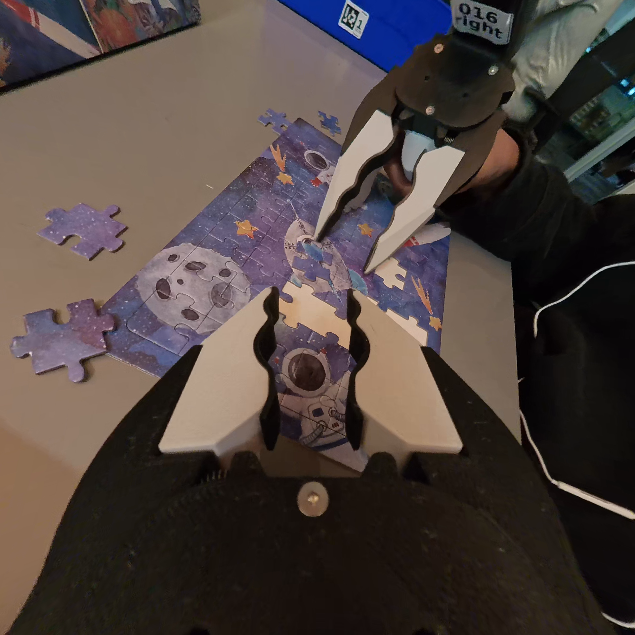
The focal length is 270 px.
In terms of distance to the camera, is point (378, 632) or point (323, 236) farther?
point (323, 236)

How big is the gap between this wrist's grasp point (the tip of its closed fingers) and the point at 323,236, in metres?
0.083

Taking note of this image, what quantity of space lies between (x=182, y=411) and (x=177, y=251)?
130mm

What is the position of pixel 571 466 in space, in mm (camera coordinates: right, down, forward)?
(188, 111, 198)

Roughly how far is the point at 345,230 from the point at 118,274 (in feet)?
0.571

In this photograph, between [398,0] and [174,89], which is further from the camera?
[398,0]

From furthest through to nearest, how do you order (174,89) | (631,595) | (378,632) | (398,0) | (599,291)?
(398,0)
(599,291)
(174,89)
(631,595)
(378,632)

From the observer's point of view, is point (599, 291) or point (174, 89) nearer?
point (174, 89)

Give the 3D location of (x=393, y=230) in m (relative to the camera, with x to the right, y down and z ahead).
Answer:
(0.054, -0.062, 0.190)

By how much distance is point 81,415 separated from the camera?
118 mm

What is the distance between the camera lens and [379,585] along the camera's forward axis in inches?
1.59

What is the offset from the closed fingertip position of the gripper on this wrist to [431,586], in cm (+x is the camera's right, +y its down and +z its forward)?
(1.7, 5.5, -11.2)

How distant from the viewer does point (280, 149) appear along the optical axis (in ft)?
0.837

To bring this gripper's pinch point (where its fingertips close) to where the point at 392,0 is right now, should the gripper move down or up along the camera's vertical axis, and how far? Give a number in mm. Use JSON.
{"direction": "up", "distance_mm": 452}

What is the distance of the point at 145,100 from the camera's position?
0.699 feet

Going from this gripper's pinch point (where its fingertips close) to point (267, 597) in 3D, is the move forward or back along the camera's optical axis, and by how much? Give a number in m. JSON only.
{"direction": "back", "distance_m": 0.113}

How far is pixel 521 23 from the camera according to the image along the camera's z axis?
0.153 m

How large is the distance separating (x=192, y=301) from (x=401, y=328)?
12.2 cm

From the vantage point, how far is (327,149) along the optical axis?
28.7 centimetres

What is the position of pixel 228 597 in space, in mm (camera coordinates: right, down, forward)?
(-13, 41, 39)

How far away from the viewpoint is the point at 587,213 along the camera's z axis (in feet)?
0.967

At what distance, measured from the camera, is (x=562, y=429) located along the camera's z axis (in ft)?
0.690

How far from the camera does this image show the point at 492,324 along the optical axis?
0.271 m

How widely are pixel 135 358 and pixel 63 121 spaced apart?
17.3cm

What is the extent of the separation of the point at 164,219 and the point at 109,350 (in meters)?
0.092

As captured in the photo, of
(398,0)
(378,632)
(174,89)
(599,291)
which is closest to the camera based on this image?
(378,632)

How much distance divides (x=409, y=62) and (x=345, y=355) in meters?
0.209
